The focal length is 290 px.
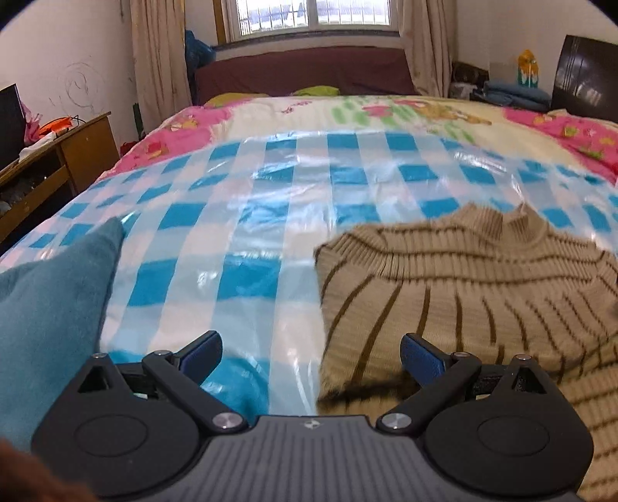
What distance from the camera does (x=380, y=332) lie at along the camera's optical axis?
185 mm

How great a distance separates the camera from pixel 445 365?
0.095m

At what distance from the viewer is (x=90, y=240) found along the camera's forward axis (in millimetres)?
259

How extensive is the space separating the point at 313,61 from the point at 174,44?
1.085 metres

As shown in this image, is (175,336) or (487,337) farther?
(175,336)

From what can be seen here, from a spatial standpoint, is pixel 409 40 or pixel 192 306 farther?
pixel 409 40

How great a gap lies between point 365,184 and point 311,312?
24.4cm

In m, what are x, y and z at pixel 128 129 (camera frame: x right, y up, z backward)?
(-1.476, 1.100, -1.745)

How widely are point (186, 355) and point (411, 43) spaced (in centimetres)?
221.2

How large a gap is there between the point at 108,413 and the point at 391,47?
7.469ft

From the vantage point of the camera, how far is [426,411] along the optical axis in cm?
6.2

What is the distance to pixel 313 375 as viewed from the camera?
0.624 ft

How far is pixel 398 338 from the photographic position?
0.596 ft

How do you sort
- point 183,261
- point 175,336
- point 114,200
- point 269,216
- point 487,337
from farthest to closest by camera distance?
point 114,200, point 269,216, point 183,261, point 175,336, point 487,337

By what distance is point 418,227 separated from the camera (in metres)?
0.273

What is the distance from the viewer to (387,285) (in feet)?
0.748

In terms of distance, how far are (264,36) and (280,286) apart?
229.3cm

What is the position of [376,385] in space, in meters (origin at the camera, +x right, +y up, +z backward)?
(0.041, -0.076, -0.168)

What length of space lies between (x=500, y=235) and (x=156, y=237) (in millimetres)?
399

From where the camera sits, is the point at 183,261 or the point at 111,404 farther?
the point at 183,261

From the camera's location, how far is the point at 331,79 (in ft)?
5.582

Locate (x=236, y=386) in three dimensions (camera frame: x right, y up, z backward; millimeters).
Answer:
(-52, -83, -181)

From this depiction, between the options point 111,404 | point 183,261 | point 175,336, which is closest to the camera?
point 111,404
